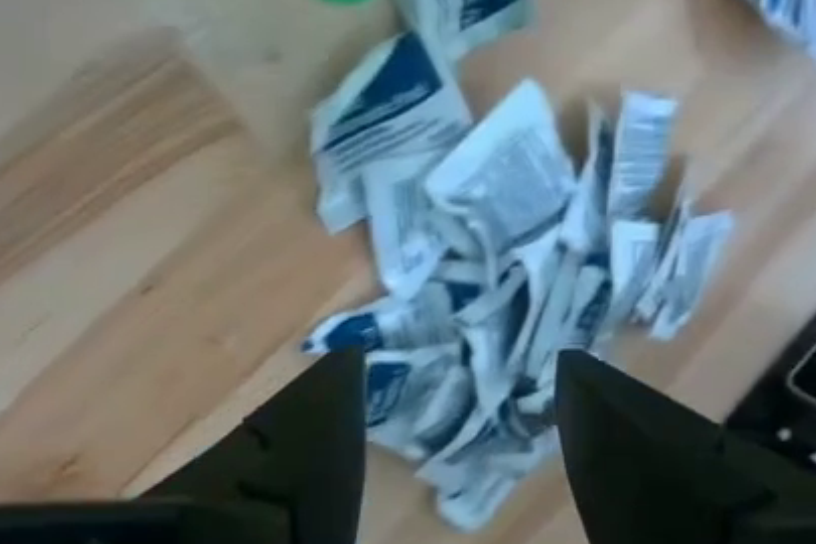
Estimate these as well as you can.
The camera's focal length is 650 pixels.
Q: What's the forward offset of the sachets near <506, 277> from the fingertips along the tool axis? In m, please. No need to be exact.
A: Around 0.09 m.
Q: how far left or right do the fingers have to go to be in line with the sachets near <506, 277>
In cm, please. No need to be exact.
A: Right by 2 cm.
